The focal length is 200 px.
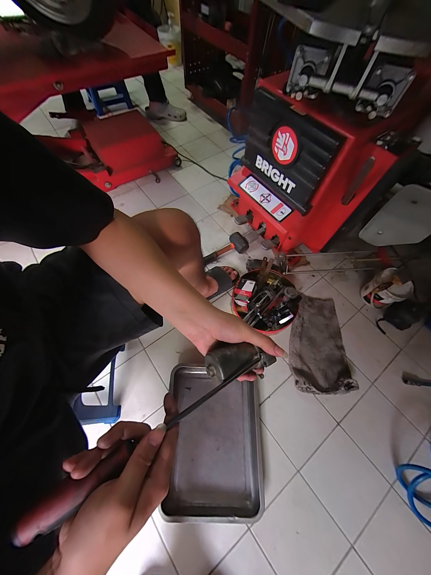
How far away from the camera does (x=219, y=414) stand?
0.66 metres

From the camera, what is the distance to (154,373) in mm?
723

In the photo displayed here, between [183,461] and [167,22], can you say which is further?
[167,22]

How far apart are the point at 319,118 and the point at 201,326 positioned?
629 millimetres

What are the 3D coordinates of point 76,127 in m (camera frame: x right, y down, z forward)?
(-0.786, -0.905, 1.139)

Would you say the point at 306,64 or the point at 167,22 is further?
the point at 167,22

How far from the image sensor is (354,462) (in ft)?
2.10

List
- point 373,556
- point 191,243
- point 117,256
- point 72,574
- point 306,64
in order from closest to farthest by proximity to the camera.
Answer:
point 72,574
point 117,256
point 191,243
point 306,64
point 373,556

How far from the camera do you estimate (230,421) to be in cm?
65.8

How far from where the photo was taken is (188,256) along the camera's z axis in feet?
1.38

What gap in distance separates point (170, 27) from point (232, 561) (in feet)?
9.59

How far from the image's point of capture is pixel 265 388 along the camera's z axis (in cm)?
70.7

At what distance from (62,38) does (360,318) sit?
1518 millimetres

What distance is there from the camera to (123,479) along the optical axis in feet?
0.62

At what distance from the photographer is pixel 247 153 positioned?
765mm

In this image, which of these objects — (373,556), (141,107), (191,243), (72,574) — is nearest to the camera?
(72,574)

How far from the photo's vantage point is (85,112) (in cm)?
117.9

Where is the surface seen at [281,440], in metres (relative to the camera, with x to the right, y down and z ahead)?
(0.211, 0.486, 0.642)

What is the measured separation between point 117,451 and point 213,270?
2.266 feet

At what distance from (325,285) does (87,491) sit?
950 mm

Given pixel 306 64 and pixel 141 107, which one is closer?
pixel 306 64

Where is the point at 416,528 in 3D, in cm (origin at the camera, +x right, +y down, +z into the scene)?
(55.9, 67.0, 56.0)

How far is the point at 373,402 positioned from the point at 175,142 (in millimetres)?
1632
